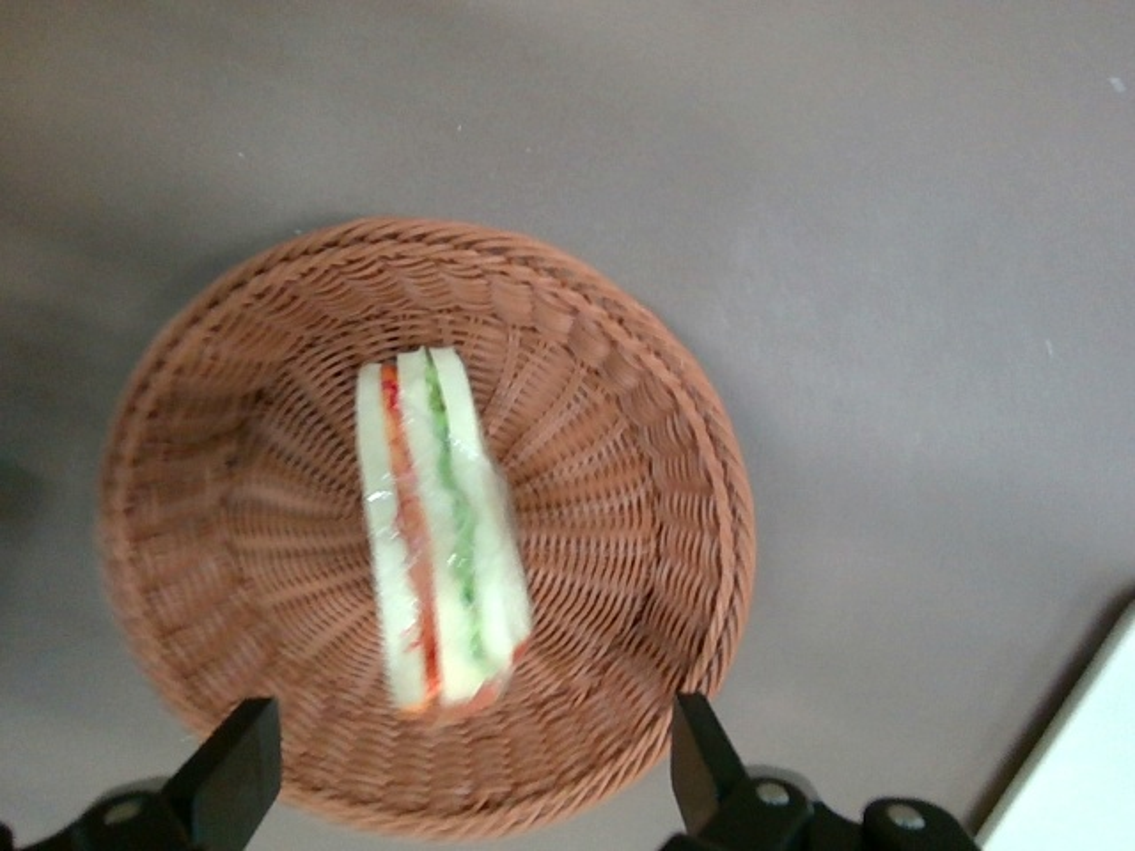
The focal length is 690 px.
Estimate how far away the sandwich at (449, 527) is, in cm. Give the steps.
True size ≈ 5.6 cm
Opposite edges: (368, 538), (511, 519)
Size in pixels = √((511 − 368)² + (538 − 519)²) = 144 px
Depth = focal length × true size ÷ size in pixels = 690 × 5.6 ÷ 144 = 26.8 cm
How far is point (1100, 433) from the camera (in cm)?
34.6
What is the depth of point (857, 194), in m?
0.322
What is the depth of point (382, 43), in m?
0.309
